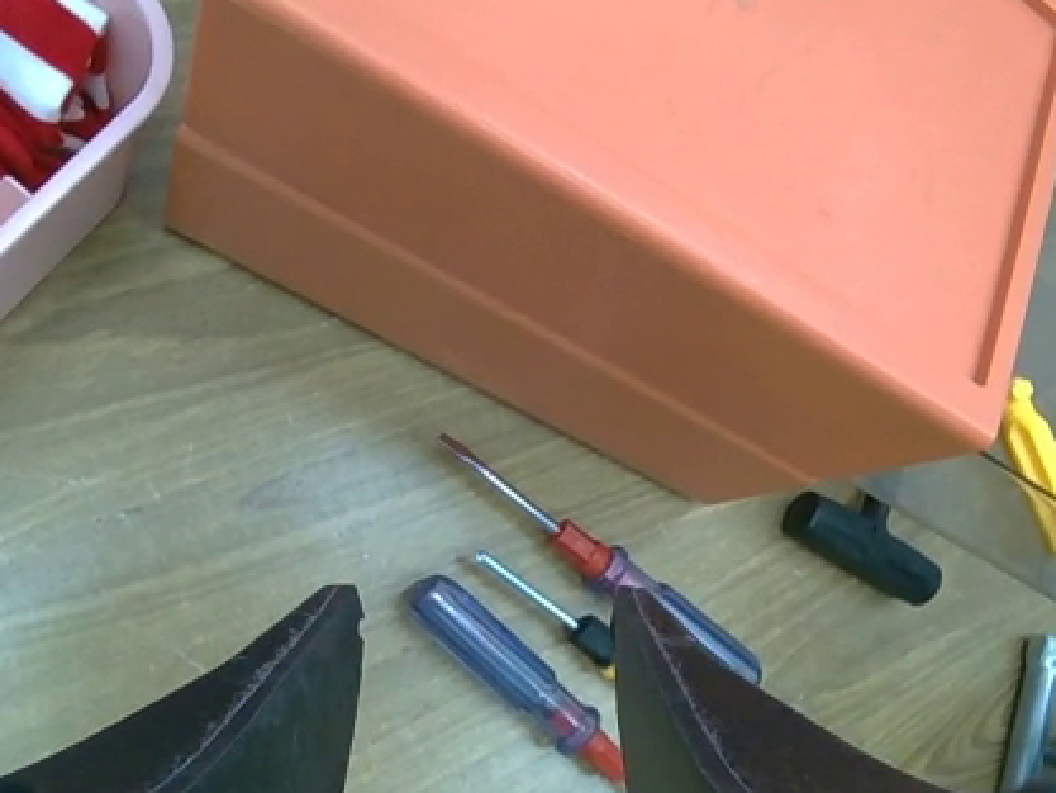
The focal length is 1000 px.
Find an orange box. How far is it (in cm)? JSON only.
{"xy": [677, 148], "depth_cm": 24.6}
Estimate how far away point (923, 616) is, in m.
0.45
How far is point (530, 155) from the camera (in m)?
0.23
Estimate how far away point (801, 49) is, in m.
0.27
